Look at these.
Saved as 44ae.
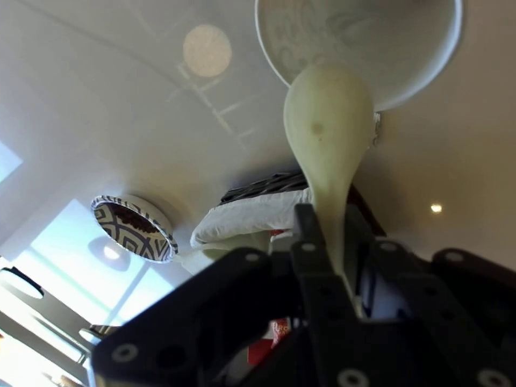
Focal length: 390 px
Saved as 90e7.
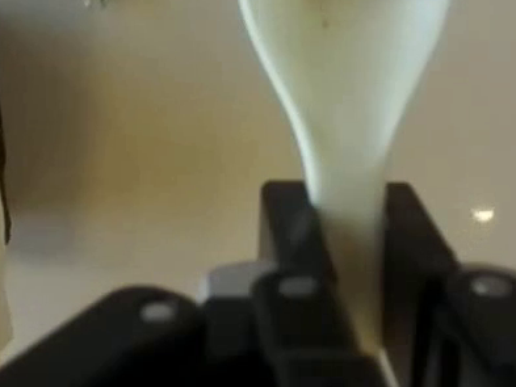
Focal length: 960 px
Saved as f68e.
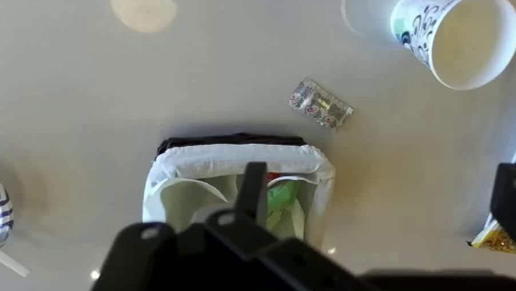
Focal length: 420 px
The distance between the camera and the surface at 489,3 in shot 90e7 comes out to 325 millimetres.
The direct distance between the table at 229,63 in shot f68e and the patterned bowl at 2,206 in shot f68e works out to 266 millimetres.
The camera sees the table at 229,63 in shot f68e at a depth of 441 millimetres.
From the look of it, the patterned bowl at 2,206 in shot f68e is 446 millimetres from the camera.
